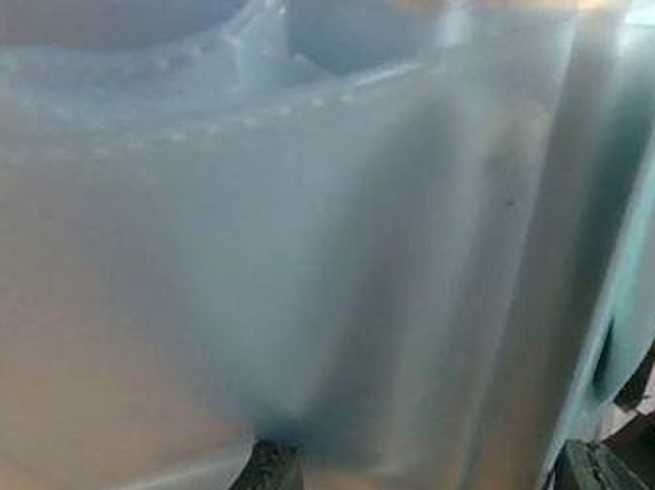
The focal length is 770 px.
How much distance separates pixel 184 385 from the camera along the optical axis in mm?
90

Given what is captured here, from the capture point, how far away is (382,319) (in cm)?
8.2

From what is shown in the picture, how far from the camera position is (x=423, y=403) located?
0.288 feet

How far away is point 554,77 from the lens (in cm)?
6.4

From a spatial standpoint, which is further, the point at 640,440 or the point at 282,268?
the point at 640,440

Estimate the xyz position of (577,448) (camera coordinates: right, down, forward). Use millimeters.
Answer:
(29, 24, 87)

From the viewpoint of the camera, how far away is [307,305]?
0.268 ft

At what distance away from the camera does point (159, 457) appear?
9.8cm

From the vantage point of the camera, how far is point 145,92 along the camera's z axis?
70 millimetres

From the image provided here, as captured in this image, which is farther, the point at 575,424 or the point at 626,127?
the point at 575,424

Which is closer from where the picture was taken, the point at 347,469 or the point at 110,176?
the point at 110,176

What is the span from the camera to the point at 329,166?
0.072m

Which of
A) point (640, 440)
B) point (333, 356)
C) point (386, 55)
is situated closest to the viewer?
point (386, 55)

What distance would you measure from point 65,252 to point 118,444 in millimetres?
29

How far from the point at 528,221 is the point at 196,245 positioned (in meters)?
0.033

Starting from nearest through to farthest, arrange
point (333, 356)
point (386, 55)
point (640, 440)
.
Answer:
point (386, 55)
point (333, 356)
point (640, 440)

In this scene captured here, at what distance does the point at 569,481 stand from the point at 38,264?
6.1cm

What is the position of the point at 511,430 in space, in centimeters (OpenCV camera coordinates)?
(2.2, 2.2, 8.8)

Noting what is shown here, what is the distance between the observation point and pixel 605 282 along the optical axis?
7.5cm

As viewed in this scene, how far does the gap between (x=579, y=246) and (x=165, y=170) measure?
0.132 ft

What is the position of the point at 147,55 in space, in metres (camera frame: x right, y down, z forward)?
(-0.016, -0.017, 0.069)

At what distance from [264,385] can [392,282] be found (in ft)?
0.067
